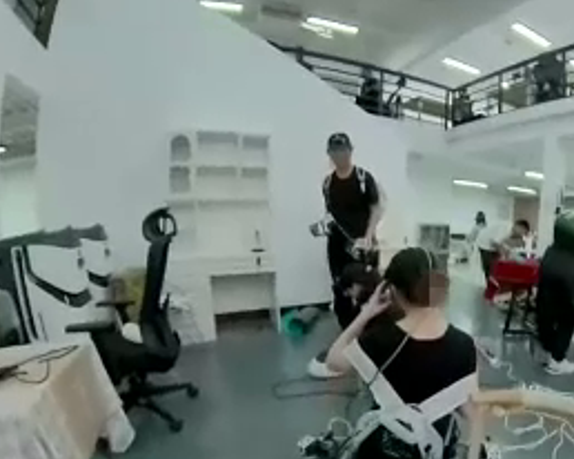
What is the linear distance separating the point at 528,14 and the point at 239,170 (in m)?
7.026

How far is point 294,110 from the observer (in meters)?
4.091

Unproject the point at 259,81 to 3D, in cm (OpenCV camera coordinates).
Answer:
(-37.8, -163.5, 398.6)

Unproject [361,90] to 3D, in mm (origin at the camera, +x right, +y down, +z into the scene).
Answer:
(1247, -2683, 6434)

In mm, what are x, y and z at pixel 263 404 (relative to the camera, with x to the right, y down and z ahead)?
(-221, 1123, 2157)

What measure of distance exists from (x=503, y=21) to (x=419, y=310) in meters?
8.349

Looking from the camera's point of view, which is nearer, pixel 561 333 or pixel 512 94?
pixel 561 333

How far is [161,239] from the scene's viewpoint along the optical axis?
200.4 centimetres

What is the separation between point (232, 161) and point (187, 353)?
196.7 centimetres

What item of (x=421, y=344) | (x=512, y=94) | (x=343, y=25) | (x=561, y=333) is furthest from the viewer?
(x=343, y=25)

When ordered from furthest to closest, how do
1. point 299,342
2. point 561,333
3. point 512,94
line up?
1. point 512,94
2. point 299,342
3. point 561,333

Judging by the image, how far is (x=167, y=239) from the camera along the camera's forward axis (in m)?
2.081

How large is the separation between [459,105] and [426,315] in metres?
6.863

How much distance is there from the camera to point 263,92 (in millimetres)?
3992

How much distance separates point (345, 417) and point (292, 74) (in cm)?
368.8

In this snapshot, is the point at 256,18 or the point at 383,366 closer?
the point at 383,366

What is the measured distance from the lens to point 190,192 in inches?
149.93

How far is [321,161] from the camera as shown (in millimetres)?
4164

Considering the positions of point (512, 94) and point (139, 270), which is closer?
point (139, 270)

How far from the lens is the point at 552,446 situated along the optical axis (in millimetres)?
1091

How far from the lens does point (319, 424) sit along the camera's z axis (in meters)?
1.844

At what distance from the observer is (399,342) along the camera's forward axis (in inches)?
40.61

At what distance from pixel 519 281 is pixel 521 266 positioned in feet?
0.504
